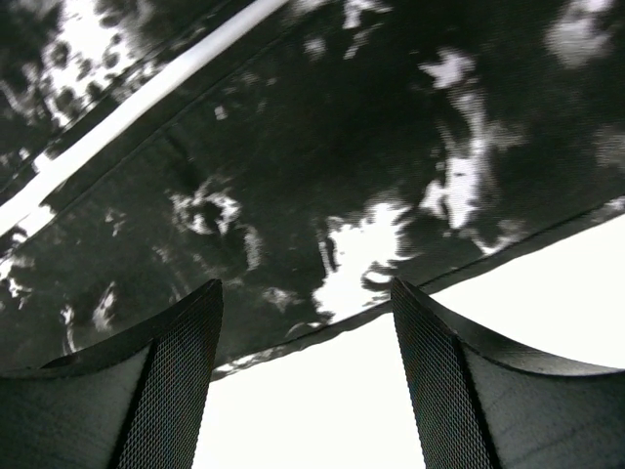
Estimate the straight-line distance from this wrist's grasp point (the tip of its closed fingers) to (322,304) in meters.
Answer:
0.077

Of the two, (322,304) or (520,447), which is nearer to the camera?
(520,447)

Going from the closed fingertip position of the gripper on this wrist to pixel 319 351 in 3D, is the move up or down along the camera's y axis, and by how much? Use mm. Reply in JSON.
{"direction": "down", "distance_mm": 53}

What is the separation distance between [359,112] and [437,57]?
0.123 ft

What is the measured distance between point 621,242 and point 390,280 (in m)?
0.105

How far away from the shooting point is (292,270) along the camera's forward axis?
0.709ft

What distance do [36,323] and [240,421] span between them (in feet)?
0.577

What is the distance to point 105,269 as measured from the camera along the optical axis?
0.249m

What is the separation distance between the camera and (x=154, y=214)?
219 mm

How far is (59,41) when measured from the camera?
181 millimetres

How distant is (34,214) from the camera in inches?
9.45

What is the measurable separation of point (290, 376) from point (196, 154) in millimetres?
159

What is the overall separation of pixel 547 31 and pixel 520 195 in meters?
0.064

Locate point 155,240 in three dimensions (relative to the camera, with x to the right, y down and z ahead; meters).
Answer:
(-0.093, 0.003, 0.228)

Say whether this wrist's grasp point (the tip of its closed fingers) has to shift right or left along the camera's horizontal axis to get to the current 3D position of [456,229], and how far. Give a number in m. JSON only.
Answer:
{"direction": "right", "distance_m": 0.071}

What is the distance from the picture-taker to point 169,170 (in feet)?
0.666

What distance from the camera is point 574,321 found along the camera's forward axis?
19.3cm

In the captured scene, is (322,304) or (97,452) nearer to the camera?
(97,452)

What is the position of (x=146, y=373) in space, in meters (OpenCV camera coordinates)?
(-0.035, 0.029, 0.081)

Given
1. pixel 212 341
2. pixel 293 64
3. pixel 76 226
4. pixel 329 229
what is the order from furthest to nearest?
pixel 76 226 > pixel 329 229 > pixel 293 64 > pixel 212 341

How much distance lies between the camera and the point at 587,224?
6.62 inches

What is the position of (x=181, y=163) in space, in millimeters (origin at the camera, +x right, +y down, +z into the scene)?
(-68, -38, 200)

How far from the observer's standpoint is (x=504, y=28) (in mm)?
141

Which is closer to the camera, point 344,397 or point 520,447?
point 520,447

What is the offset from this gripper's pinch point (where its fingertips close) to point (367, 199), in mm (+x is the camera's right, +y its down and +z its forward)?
(29, -38, 36)

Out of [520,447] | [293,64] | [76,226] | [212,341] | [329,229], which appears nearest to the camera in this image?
[520,447]

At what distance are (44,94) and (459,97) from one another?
203 millimetres
